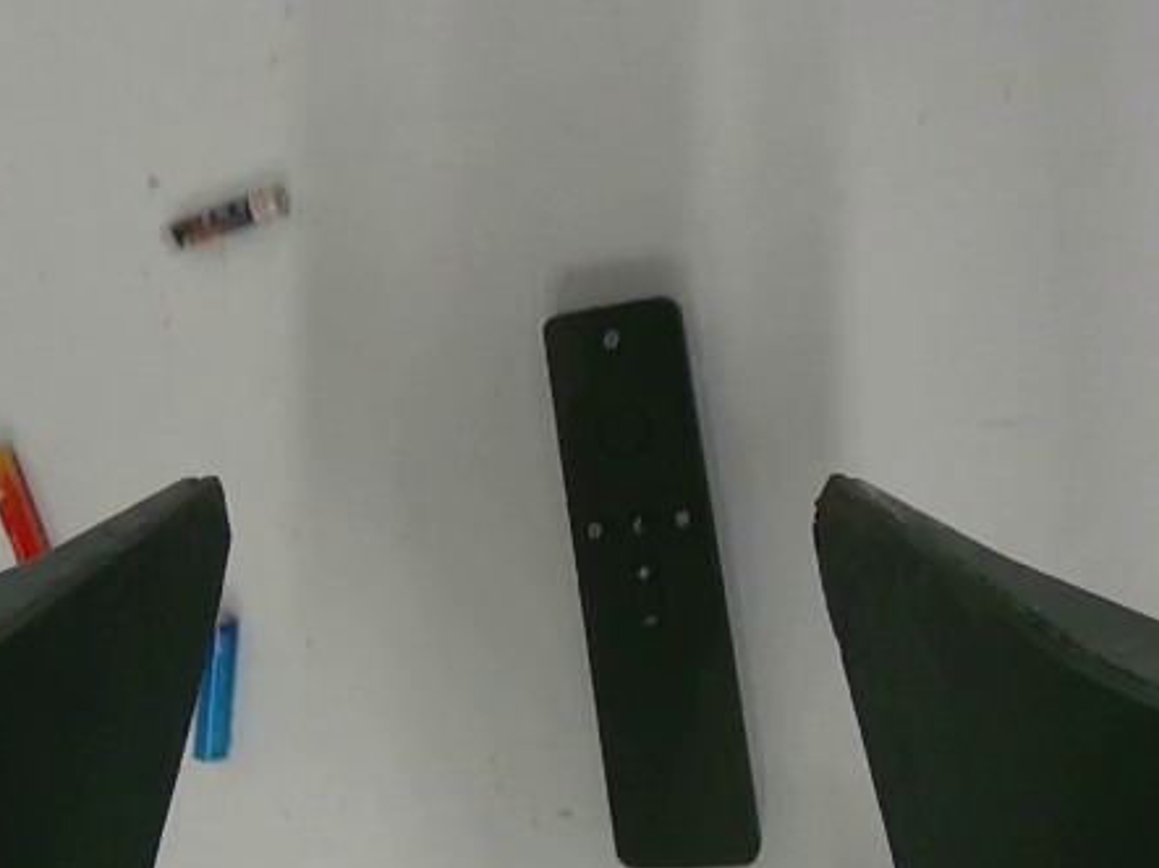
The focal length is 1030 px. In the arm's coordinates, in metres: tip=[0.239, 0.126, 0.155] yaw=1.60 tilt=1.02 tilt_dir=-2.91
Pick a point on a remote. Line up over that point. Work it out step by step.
Remote: pixel (634, 469)
Going straight down, the gripper lands at: (675, 489)
Gap right in the picture ≈ -0.011 m
Gap up in the picture ≈ 0.005 m
Picture right, in the arm's axes = (cos(yaw), sin(yaw)) = (cos(1.60), sin(1.60)) = (-0.029, 1.000)
Picture up, in the arm's axes = (-sin(yaw), cos(yaw)) = (-1.000, -0.029)
Move = gap right × picture right + gap up × picture up = -0.011 × (-0.029, 1.000) + 0.005 × (-1.000, -0.029) = (-0.005, -0.011) m
New position = tip + move = (0.239, 0.126) + (-0.005, -0.011) = (0.234, 0.115) m
Distance to move = √((-0.005)² + (-0.011)²) = 0.012 m
Lined up before the move (within 0.02 m)? 0.012 < 0.02, so yes
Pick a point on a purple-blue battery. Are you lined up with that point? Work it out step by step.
Purple-blue battery: pixel (210, 743)
Going straight down, the gripper lands at: (675, 489)
Gap right in the picture ≈ -0.145 m
Gap up in the picture ≈ -0.077 m
Picture right, in the arm's axes = (cos(yaw), sin(yaw)) = (cos(1.60), sin(1.60)) = (-0.029, 1.000)
Picture up, in the arm's axes = (-sin(yaw), cos(yaw)) = (-1.000, -0.029)
Move = gap right × picture right + gap up × picture up = -0.145 × (-0.029, 1.000) + (-0.077) × (-1.000, -0.029) = (0.081, -0.143) m
New position = tip + move = (0.239, 0.126) + (0.081, -0.143) = (0.320, -0.017) m
Distance to move = √(0.081² + (-0.143)²) = 0.164 m
Lined up (within 0.02 m)? 0.164 ≥ 0.02, so no
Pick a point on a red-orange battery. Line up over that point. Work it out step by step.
Red-orange battery: pixel (11, 500)
Going straight down, the gripper lands at: (675, 489)
Gap right in the picture ≈ -0.222 m
Gap up in the picture ≈ -0.003 m
Picture right, in the arm's axes = (cos(yaw), sin(yaw)) = (cos(1.60), sin(1.60)) = (-0.029, 1.000)
Picture up, in the arm's axes = (-sin(yaw), cos(yaw)) = (-1.000, -0.029)
Move = gap right × picture right + gap up × picture up = -0.222 × (-0.029, 1.000) + (-0.003) × (-1.000, -0.029) = (0.009, -0.222) m
New position = tip + move = (0.239, 0.126) + (0.009, -0.222) = (0.248, -0.096) m
Distance to move = √(0.009² + (-0.222)²) = 0.222 m
Lined up before the move (within 0.02 m)? 0.222 ≥ 0.02, so no
